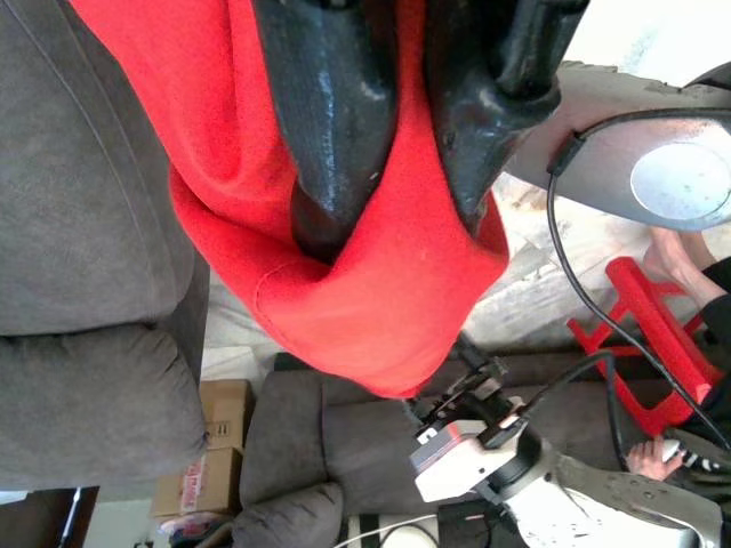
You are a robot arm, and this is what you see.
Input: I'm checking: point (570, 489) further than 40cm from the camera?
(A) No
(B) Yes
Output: (A) No
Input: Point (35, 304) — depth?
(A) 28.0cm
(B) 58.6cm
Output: (B) 58.6cm
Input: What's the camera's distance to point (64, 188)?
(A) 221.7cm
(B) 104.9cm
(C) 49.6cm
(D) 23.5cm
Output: (C) 49.6cm
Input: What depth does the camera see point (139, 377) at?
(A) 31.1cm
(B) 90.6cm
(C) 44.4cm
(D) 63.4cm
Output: (D) 63.4cm
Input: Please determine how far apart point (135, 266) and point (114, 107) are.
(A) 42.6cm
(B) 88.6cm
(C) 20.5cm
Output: (C) 20.5cm
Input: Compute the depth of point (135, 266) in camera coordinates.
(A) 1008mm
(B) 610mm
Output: (B) 610mm
